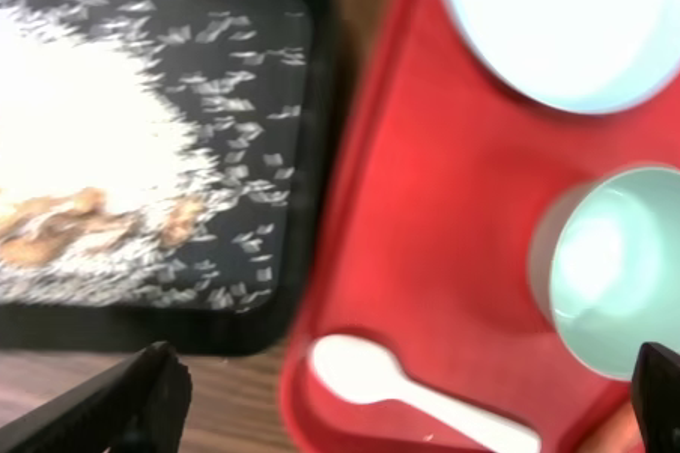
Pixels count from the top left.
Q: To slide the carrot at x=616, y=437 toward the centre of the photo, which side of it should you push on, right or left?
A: right
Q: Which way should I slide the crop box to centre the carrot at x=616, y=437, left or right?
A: right
